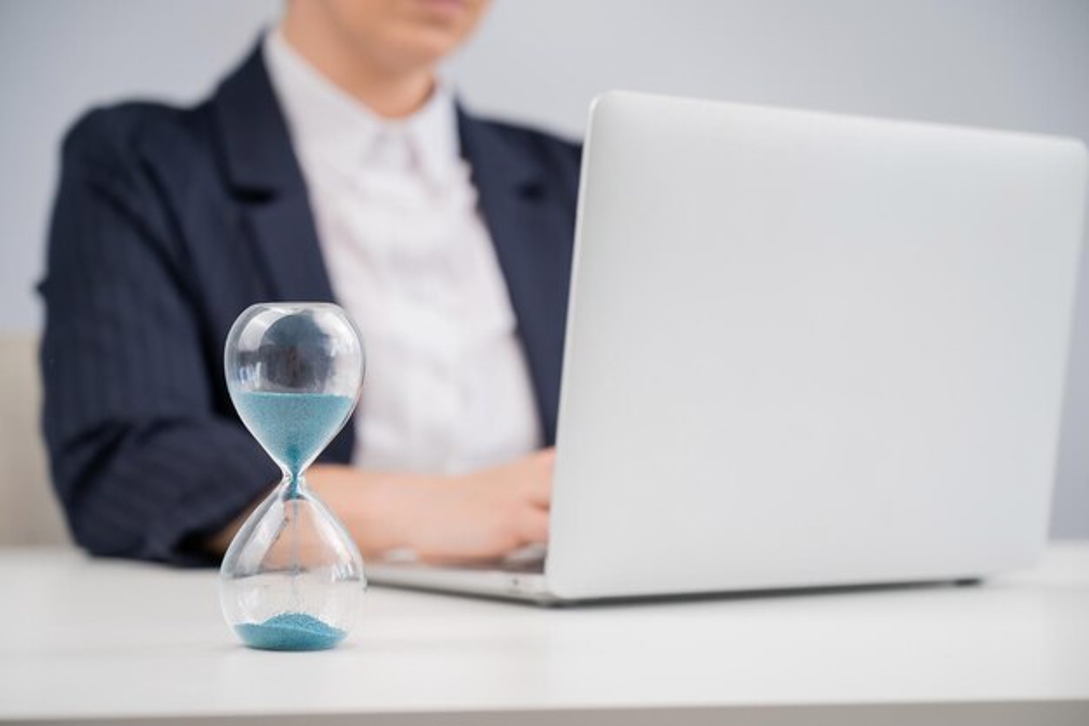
Let me know the depth of the navy pinstripe blazer at (x=197, y=274). Tell me briefly.
Around 5.4 ft.
If you measured from the camera, would the silver laptop lid at (x=808, y=349) or the blazer sleeve at (x=134, y=368) be closer? Tell me briefly.
That would be the silver laptop lid.
Where along the depth axis is the blazer lapel at (x=272, y=197), counting from the camera? Tell me briefly.
That's 5.6 ft.
